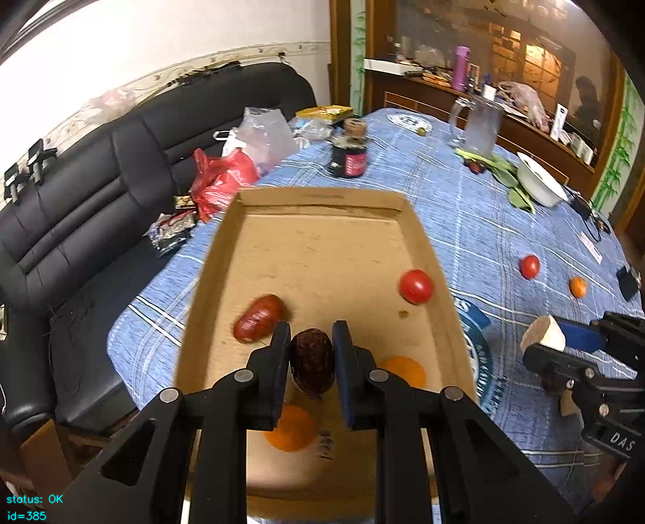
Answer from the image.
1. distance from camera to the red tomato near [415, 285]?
204 mm
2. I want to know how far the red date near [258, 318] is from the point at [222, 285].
68 mm
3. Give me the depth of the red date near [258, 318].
179 mm
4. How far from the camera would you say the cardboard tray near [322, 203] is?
286 mm
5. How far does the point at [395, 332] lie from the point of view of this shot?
200 mm
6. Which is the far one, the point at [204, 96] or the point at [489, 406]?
the point at [204, 96]
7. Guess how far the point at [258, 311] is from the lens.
181 mm
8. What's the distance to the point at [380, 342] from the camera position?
193 mm
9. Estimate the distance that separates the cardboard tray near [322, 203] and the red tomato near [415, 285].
145 mm
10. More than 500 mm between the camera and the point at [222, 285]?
no
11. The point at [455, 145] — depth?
469 mm
